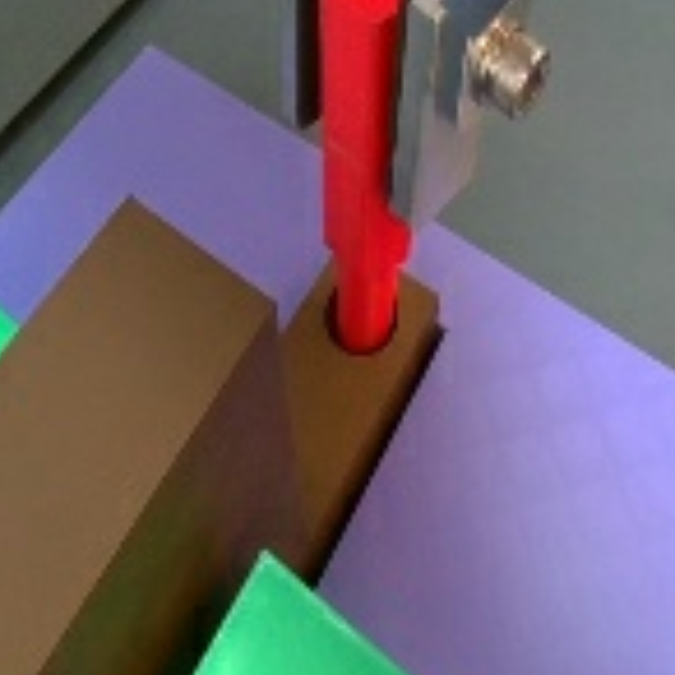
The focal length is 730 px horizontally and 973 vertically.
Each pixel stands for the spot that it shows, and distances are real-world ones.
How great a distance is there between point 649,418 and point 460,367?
48mm

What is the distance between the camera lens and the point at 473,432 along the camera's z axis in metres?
0.182

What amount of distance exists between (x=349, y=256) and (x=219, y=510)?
0.225 ft

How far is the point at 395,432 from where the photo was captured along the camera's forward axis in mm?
202

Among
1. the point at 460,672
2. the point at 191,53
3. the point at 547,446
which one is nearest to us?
the point at 460,672

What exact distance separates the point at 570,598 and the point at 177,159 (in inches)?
5.74

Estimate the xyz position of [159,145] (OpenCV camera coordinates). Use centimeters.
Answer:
(-5.7, -4.6, 22.7)

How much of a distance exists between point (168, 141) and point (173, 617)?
0.469ft

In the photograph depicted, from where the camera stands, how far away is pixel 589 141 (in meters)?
0.294

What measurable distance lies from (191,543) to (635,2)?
0.305m

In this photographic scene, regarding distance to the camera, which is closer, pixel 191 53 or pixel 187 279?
pixel 187 279

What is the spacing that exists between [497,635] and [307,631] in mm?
68

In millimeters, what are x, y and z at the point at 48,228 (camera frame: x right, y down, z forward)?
(-87, -25, 215)

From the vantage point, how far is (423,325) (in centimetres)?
18.5

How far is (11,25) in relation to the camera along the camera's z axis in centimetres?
29.9

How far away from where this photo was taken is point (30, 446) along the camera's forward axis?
0.096 metres

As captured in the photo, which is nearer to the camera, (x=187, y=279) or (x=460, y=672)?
(x=187, y=279)

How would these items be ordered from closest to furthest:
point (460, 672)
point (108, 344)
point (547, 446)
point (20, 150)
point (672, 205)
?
point (108, 344), point (460, 672), point (547, 446), point (672, 205), point (20, 150)

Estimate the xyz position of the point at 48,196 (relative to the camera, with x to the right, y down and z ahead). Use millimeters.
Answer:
(-89, -33, 220)

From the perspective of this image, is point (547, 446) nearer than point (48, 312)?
No

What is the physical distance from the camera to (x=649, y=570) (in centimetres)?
16.7

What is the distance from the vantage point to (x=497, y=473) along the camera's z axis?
0.178 metres

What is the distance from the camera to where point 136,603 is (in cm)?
10.0
